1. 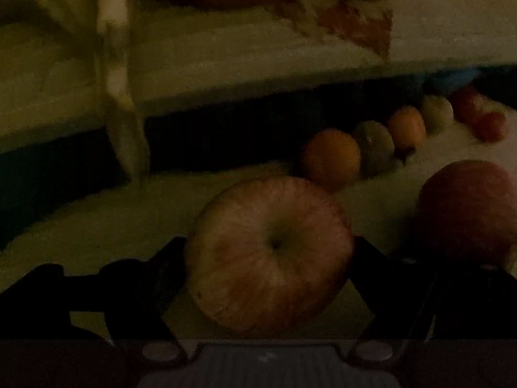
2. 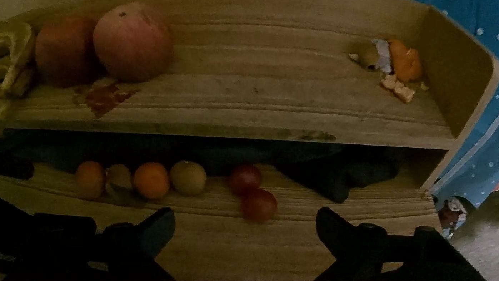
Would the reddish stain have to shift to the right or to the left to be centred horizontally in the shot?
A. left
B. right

B.

